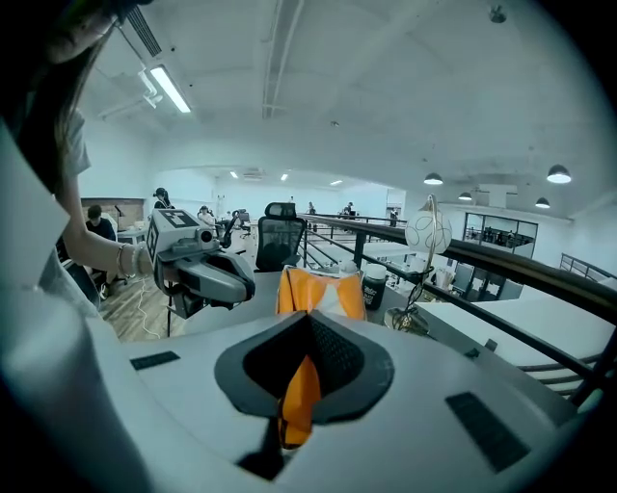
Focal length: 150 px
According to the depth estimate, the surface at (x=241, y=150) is 2.99 meters from the camera.
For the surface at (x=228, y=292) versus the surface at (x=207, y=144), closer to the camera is the surface at (x=228, y=292).
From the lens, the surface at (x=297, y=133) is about 2.94 meters away.
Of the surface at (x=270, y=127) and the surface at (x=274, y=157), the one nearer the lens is the surface at (x=270, y=127).
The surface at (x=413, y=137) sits 2.75 meters from the camera.
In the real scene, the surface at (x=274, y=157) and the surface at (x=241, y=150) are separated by 0.82 meters, point to point.
